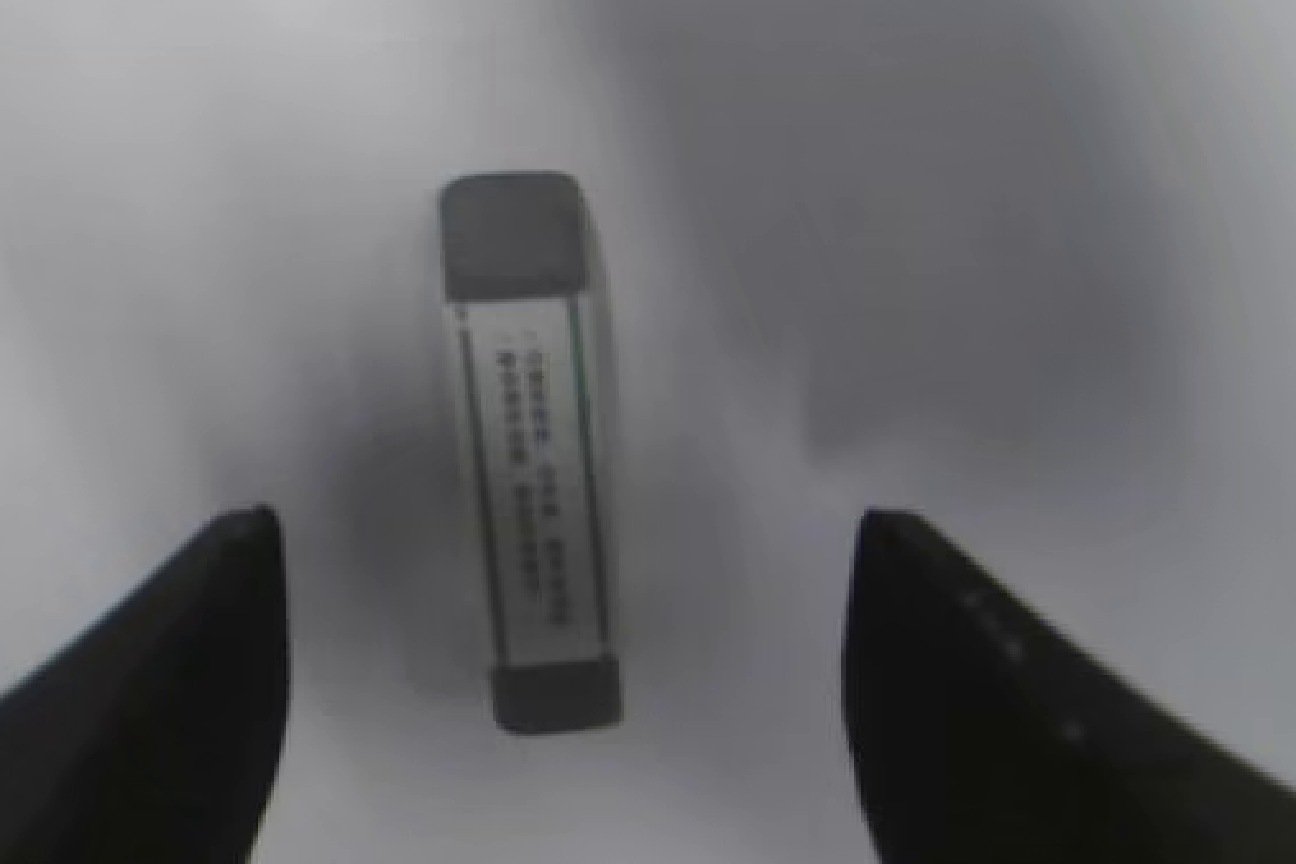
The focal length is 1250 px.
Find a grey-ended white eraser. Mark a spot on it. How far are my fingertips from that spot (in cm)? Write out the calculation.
Where the fingertips would meet: at (560, 598), depth ≈ 12.0 cm
Grey-ended white eraser: at (517, 233), depth ≈ 13.6 cm
Ahead = object depth - fingertip depth = 13.6 - 12.0 = 1.6 cm
Right of the fingertips ≈ -0.4 cm
Down from the fingertips ≈ -3.5 cm
Total distance = √(ahead² + right² + down²) = √(1.6² + (-0.4)² + (-3.5)²) = 3.9 cm
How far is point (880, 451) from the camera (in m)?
0.151
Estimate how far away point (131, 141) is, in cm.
13.6
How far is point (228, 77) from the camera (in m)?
0.134
